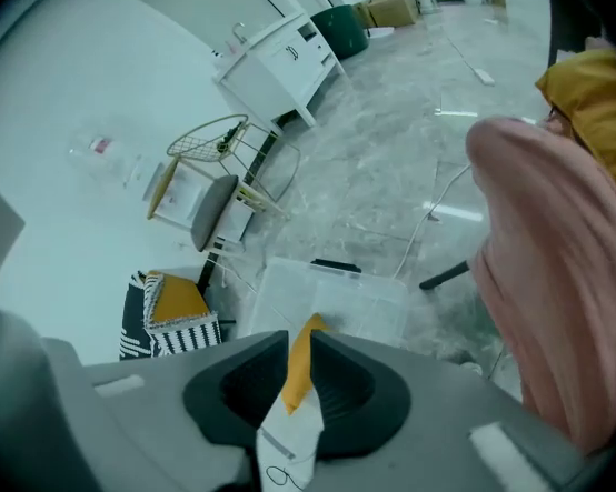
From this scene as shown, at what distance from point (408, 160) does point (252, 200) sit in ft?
3.387

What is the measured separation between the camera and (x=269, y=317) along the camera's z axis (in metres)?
0.551

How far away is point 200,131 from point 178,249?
0.959m

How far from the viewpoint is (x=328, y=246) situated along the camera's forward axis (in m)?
0.805

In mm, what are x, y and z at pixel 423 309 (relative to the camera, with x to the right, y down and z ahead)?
(396, 215, 497)

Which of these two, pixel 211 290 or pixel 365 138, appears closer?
pixel 365 138

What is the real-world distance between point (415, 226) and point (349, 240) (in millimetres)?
282

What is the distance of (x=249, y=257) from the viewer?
1.137m

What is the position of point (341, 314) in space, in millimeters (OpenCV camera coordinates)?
(136, 273, 634)

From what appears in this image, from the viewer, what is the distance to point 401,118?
0.783m

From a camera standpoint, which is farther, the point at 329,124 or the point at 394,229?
the point at 329,124

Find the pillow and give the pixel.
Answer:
(301,363)

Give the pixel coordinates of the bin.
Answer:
(334, 292)

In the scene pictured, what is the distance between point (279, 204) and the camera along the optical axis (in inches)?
44.45

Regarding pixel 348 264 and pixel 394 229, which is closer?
pixel 348 264

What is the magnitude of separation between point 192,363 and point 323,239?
791 mm

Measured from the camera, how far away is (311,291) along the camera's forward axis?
689mm

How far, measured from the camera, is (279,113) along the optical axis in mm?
1223

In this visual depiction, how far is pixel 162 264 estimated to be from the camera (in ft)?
3.477
